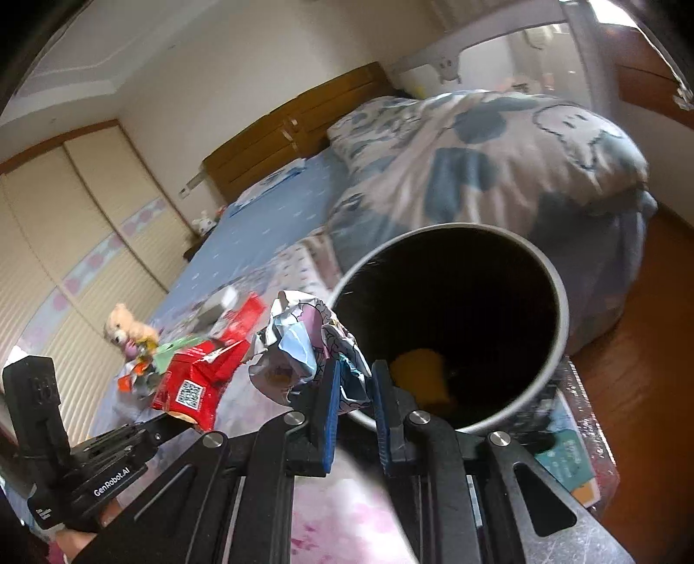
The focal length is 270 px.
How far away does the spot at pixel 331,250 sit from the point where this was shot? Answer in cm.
Approx. 39.5 cm
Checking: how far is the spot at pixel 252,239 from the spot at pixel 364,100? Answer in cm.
Approx. 165.0 cm
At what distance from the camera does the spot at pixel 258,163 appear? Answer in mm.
Approx. 2021 mm
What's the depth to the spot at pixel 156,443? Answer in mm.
Approx. 127 mm
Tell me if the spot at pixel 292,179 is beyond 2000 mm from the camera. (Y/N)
N
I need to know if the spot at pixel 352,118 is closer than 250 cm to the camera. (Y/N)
Y
